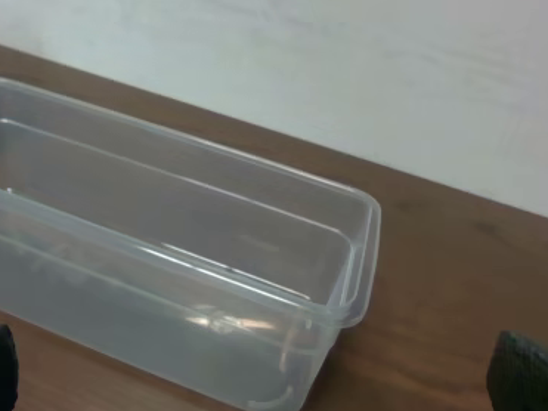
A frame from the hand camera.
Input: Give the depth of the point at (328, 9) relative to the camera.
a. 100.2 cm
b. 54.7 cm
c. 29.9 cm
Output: b. 54.7 cm
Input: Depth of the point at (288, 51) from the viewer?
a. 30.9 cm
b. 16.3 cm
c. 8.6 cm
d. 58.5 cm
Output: d. 58.5 cm
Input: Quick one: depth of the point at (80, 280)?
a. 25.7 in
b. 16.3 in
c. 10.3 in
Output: c. 10.3 in
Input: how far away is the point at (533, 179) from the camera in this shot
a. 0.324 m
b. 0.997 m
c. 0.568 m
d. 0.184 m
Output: c. 0.568 m
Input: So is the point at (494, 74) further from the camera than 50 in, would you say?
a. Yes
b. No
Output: b. No
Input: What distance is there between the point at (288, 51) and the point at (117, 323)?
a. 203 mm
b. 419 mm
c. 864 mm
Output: b. 419 mm
